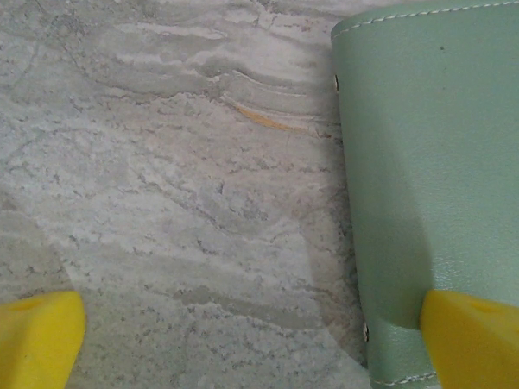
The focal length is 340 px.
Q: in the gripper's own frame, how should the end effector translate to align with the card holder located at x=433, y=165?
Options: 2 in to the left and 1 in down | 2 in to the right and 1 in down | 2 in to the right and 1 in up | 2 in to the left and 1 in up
2 in to the right and 1 in up
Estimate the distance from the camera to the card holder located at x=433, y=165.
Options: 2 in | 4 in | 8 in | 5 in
4 in
